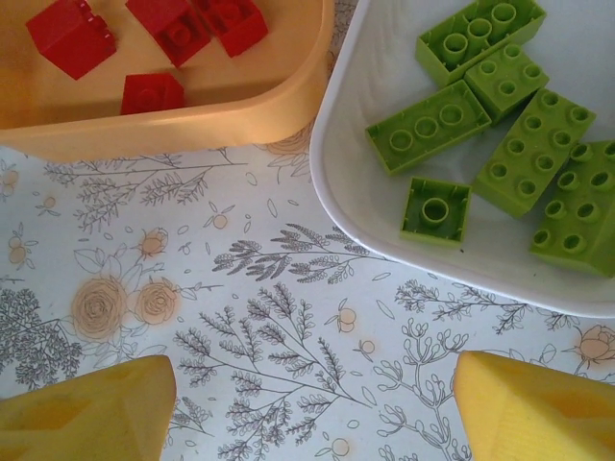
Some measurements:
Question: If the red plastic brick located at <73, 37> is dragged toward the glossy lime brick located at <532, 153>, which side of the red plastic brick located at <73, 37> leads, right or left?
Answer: right

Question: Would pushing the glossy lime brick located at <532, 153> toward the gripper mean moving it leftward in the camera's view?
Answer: yes

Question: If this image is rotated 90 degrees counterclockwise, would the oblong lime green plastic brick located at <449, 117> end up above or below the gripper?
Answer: above

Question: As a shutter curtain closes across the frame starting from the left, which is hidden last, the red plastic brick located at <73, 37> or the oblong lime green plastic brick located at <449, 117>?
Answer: the oblong lime green plastic brick

